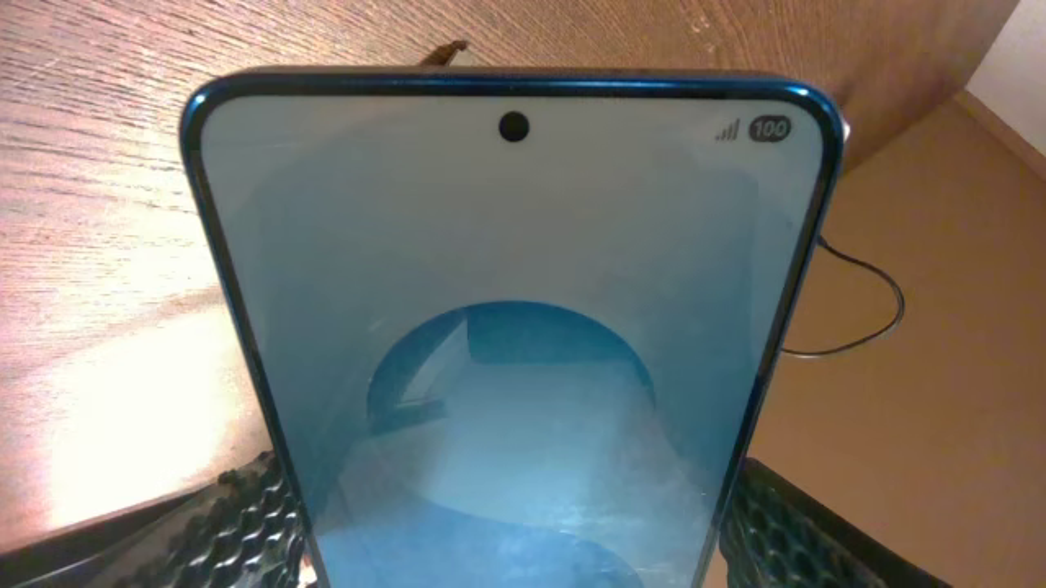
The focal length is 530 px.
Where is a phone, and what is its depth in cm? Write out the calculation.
Location: (514, 239)
Endpoints: (237, 328), (785, 328)
Apparent size = 785 - 237 = 548 px
True size ≈ 7.6 cm
Depth = focal length * true size / apparent size = 530 * 7.6 / 548 = 7.4 cm
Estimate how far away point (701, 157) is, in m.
0.062
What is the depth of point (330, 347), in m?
0.075
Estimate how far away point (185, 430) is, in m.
0.313
